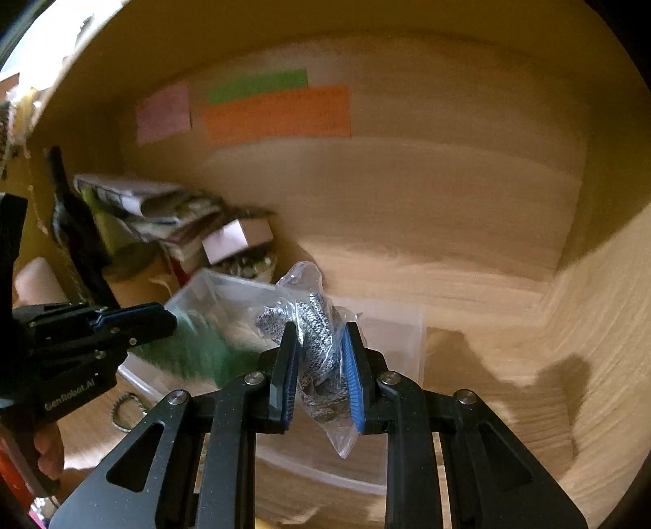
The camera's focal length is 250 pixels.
I'm wondering how far the cloth at (194, 350) is from the point at (261, 412). In centimetres, please. Reply in plain English.
Answer: Close to 11.3 centimeters.
Please report the distance between the lens and the cloth at (194, 350). In centimetres, please. Reply in plain English.
Answer: Approximately 15.4 centimeters.
depth from camera for the point at (122, 378)
In centimetres, please. Reply in plain English.
Answer: I'd say 23.1 centimeters.
If I'm looking through this camera, how far away is the point at (496, 180)? In centimetres, please. Reply in plain English.
Answer: Maybe 22.7 centimeters.
how far is the point at (142, 121) from the point at (122, 378) in real life
In centimetres, please. Reply in plain English.
Answer: Somewhere around 42.2 centimeters.
The point at (408, 289) is how far from the camera? In centimetres, please. Reply in plain English.
Answer: Roughly 34.6 centimeters.
Who's closer to the camera, the point at (142, 121) or the point at (195, 287)? Reply in plain English.
Answer: The nearer one is the point at (195, 287).
How far is the point at (261, 412) from me, looking through this camera? In centimetres, please. Reply in plain English.
Answer: That's 6.5 centimeters.
